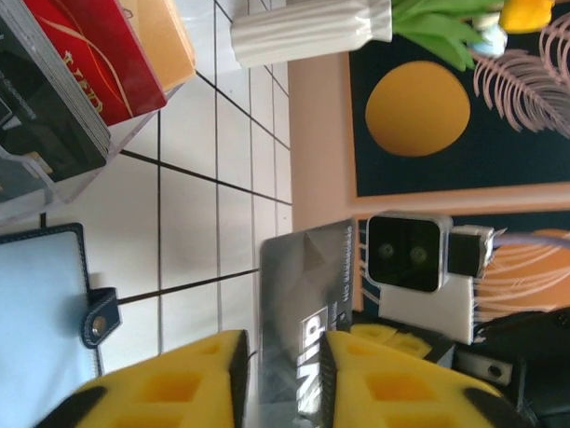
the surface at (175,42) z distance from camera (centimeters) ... 18.3
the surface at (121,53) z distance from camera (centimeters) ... 16.3
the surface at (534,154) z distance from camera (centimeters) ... 62.7
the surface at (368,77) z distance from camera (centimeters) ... 70.9
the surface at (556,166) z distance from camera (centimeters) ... 61.6
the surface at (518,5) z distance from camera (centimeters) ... 35.3
